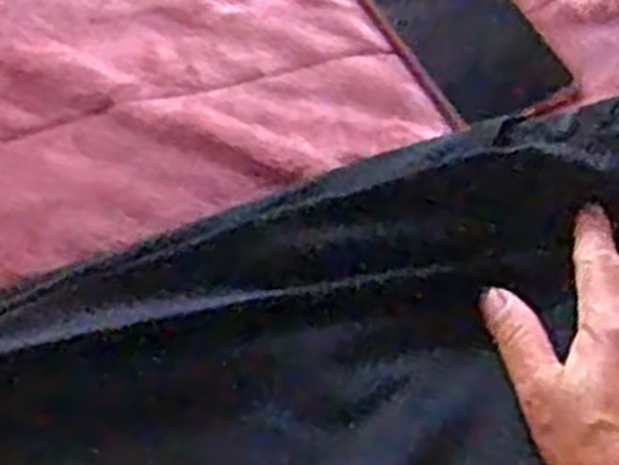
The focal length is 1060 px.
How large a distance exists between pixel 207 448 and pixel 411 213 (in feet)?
0.493

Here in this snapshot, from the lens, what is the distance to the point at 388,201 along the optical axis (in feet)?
1.716

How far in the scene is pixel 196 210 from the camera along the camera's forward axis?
52.8cm

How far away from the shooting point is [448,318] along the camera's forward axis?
51.6cm

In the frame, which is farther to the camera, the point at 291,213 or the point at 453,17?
the point at 453,17

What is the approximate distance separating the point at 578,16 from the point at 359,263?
0.695ft

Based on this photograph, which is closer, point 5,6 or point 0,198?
point 0,198

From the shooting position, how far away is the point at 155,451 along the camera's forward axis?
0.493m

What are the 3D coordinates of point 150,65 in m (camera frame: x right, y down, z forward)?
(-0.087, -0.092, 0.575)

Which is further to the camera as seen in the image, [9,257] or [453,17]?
[453,17]

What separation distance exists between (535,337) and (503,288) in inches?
1.26

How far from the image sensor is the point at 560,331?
509 millimetres

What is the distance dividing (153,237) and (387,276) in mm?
115

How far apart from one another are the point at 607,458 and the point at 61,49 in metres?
0.348

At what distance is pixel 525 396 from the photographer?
0.489 meters

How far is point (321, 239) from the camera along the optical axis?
0.516 meters

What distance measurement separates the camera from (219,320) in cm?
50.3

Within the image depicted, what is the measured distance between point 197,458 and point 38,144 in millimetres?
181

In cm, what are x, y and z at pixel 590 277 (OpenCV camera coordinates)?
(13.6, 2.2, 51.8)

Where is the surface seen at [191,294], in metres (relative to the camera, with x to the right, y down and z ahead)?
(-0.056, 0.029, 0.502)

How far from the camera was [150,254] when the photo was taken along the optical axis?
507mm
